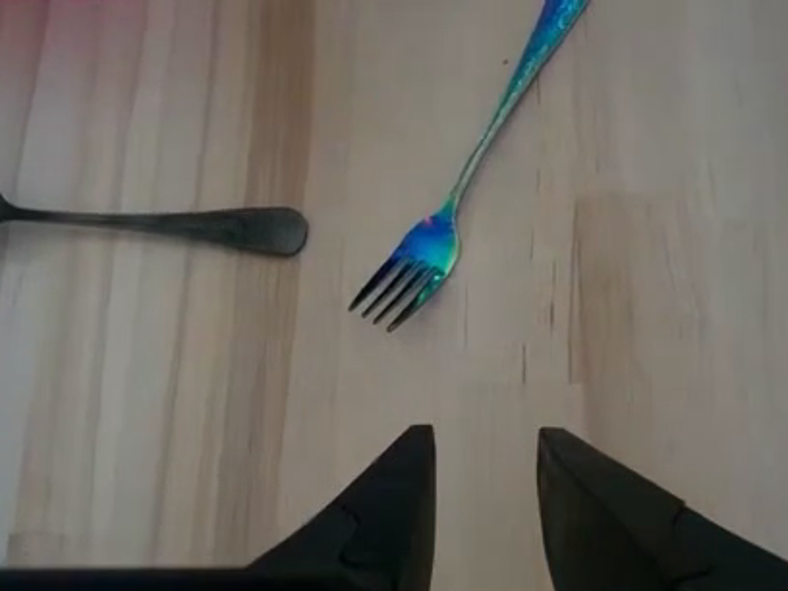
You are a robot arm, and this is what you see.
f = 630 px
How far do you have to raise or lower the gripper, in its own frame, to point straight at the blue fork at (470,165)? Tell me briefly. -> The gripper should go 41 millimeters up.
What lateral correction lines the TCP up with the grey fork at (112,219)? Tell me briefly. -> Around 157 millimeters to the left.
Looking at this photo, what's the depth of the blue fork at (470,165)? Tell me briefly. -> Somewhere near 251 millimeters.
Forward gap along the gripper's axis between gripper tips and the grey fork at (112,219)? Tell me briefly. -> 180 millimeters or so.
